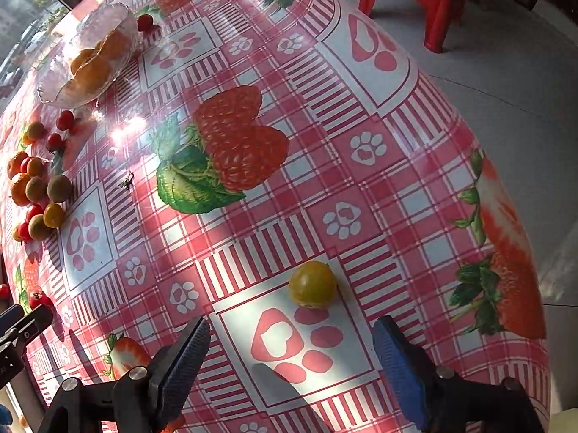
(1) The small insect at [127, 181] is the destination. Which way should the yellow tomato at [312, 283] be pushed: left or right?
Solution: Left
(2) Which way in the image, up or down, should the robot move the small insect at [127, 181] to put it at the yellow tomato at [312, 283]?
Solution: Down
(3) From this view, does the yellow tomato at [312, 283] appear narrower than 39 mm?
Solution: Yes
